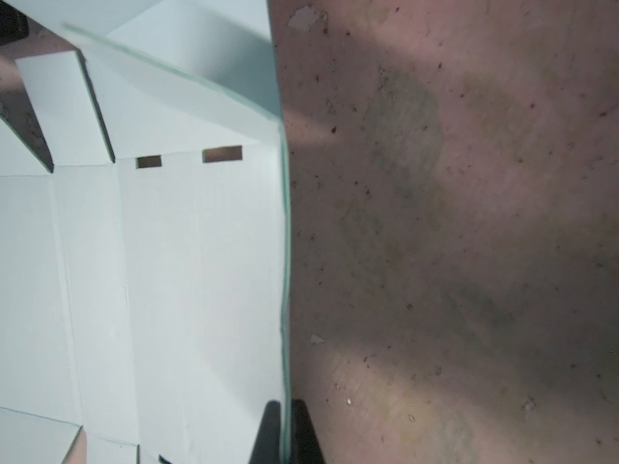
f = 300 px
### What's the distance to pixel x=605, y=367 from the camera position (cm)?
12.8

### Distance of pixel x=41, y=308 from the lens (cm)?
14.9

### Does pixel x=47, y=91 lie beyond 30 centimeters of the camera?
No.

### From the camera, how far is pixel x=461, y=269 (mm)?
134

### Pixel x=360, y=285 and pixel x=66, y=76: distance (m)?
0.157

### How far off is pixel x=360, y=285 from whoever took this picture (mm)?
140

